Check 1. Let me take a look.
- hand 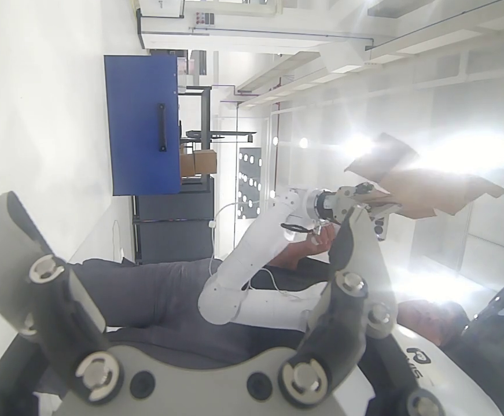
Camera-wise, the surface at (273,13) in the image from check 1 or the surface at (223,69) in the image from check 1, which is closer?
the surface at (273,13) in the image from check 1

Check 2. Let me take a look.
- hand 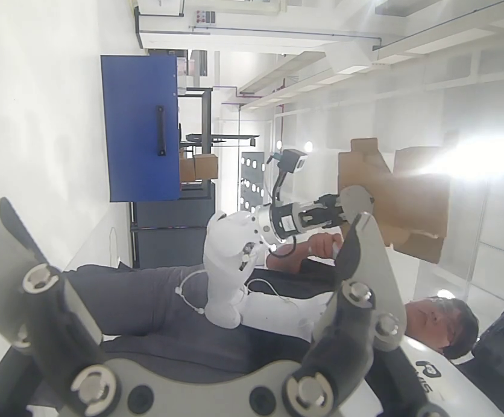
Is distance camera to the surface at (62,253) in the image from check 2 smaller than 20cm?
nope

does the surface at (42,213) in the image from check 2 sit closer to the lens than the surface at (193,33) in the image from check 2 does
yep

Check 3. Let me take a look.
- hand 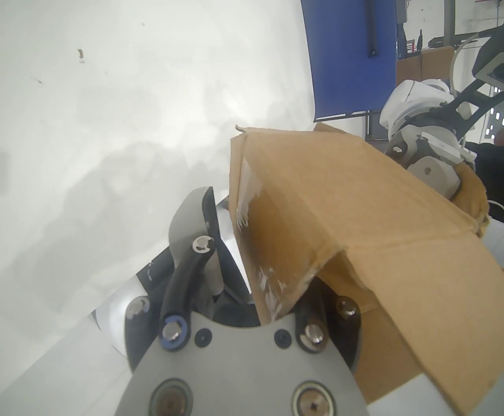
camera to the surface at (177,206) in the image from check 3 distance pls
approximately 25cm

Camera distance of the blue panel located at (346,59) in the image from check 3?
approximately 46cm

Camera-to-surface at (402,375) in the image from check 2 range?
approximately 8cm

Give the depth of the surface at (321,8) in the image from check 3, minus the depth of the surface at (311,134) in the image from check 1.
-666cm

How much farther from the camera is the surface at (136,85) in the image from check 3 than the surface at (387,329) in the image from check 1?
10cm

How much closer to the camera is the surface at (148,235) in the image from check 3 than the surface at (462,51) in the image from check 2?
424cm

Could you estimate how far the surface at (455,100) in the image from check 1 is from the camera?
approximately 465cm

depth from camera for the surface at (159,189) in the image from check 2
approximately 81cm

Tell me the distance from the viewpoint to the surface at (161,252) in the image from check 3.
approximately 24cm

